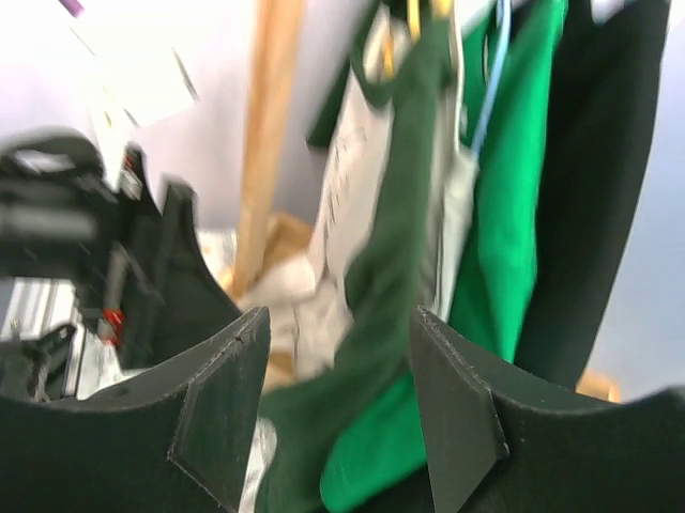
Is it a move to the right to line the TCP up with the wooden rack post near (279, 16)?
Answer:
No.
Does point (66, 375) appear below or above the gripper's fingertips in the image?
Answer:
Point (66, 375) appears below the gripper's fingertips in the image.
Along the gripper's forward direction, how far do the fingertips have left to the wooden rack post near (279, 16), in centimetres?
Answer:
It's 23.9cm.
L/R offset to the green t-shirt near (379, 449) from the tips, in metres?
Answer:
Just about 0.020m right.
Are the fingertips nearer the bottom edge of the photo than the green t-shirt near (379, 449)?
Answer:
No.
